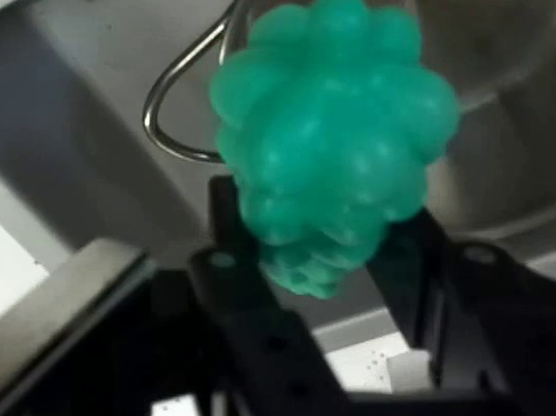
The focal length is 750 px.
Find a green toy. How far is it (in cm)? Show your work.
Location: (337, 112)
Edges: (286, 5), (382, 237)
Span in the image = √((382 − 286)² + (237 − 5)²) = 251 px
Real span ≈ 4.7 cm
Depth = focal length × real span / span in the image = 750 × 4.7 / 251 = 14.0 cm
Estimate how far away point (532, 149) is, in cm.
24.3
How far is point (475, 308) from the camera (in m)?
0.107
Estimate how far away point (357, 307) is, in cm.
27.3
